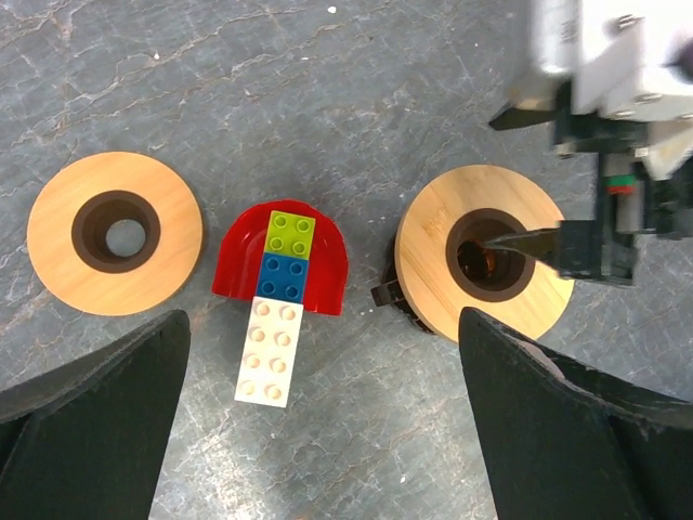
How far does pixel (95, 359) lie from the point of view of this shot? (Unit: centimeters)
9.9
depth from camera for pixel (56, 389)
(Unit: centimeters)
8.3
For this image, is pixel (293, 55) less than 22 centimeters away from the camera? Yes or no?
no
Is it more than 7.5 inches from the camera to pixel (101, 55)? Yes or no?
yes
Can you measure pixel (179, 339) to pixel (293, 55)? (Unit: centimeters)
33.2
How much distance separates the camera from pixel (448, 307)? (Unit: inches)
11.5
